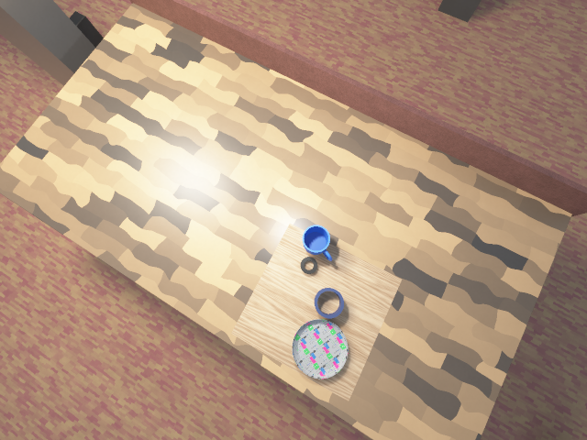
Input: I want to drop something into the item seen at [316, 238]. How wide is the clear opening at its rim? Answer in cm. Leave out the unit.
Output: 8.0
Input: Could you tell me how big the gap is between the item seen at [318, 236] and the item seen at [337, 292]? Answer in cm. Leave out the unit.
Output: 8.7
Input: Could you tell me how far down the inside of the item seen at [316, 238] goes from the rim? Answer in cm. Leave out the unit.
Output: 9.3
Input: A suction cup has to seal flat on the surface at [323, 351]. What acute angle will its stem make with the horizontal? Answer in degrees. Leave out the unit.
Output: 90
